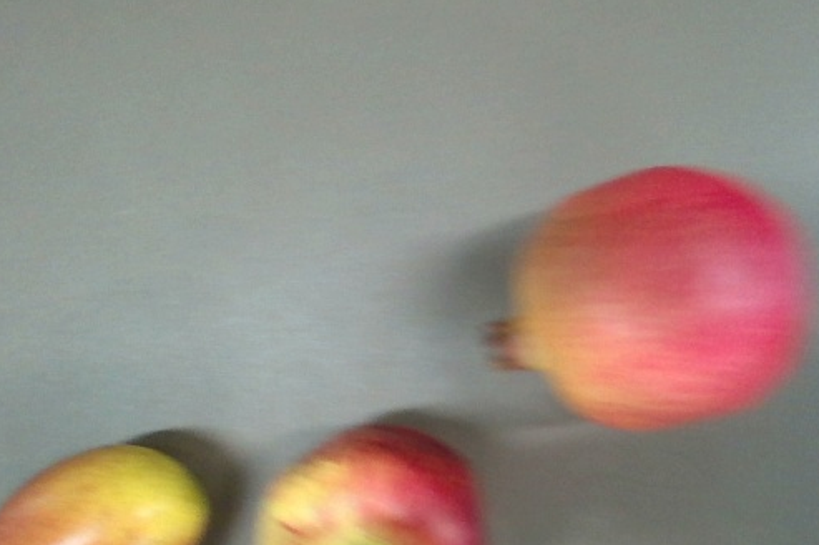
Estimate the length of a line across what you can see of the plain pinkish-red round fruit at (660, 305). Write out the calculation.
Actual size ≈ 7.1 cm
Edges: (612, 426), (713, 173)
Size in pixels = sqrt((713 - 612)^2 + (426 - 173)^2) = 272 px
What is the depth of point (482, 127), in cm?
22.2
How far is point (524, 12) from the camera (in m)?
0.218
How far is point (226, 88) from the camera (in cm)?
22.8
